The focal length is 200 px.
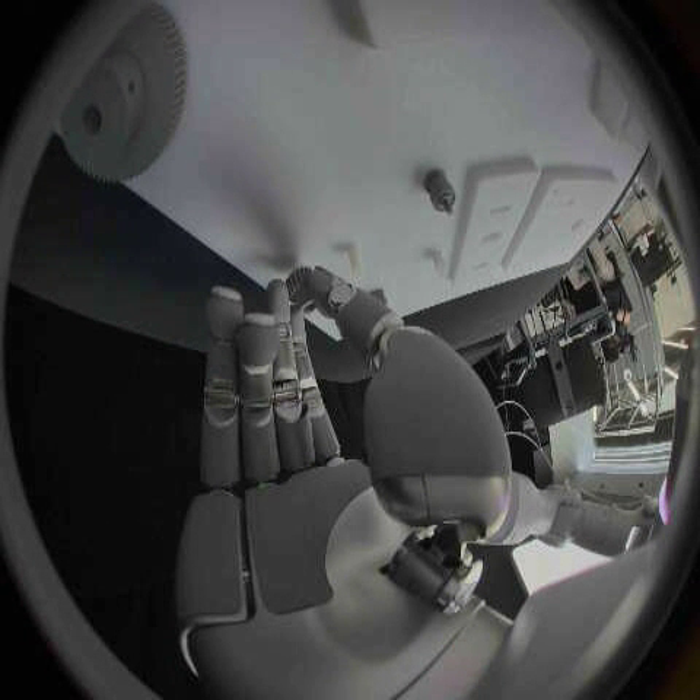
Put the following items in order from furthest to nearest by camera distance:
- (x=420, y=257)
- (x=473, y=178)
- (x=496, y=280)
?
(x=496, y=280)
(x=420, y=257)
(x=473, y=178)

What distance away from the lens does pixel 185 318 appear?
6.45 inches

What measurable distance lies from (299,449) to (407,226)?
13.0 cm

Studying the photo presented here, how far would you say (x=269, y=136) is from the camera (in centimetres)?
6.1

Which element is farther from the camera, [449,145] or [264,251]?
[264,251]

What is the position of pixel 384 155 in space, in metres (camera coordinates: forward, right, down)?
(0.078, 0.020, -0.077)

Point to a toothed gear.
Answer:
(120, 91)

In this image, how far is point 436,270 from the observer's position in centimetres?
15.6

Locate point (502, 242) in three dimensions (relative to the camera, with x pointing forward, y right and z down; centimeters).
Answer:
(13.4, 14.3, -7.7)

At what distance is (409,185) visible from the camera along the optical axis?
94 mm

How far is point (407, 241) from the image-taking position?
0.444 ft

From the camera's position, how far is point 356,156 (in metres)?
0.077

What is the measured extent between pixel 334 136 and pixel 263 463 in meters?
0.121

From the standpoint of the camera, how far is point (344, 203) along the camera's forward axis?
3.96 inches

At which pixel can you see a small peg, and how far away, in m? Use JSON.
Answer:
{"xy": [439, 188], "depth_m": 0.083}

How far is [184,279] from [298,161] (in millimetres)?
116

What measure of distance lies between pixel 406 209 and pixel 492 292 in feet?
0.746

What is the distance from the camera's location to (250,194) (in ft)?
0.271

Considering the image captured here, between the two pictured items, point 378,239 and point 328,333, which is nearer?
point 378,239
